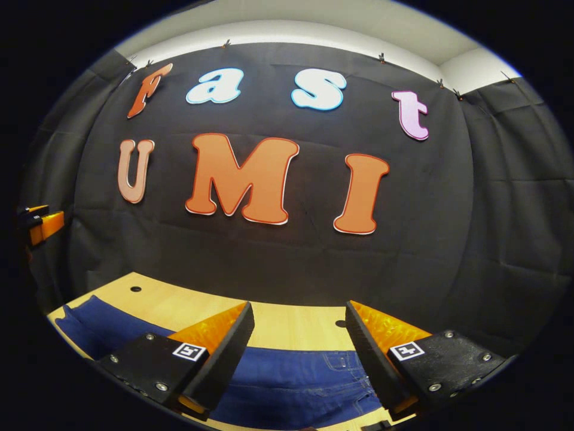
What's the camera's distance to pixel column 305, row 152? I need it in millimeters. Leave out the unit.

640

What's the camera's distance to pixel column 452, row 261? I need it in millimeters. Leave out the unit.

649

What's the camera's distance to pixel column 228, row 186? I need it in millimeters. Leave out the unit.

661

What's the camera's distance to pixel column 294, row 102? I need it in millimeters. Leave out the unit.

608

What's the camera's distance to pixel column 437, row 169? I need it in millimeters. Leave out the unit.

642

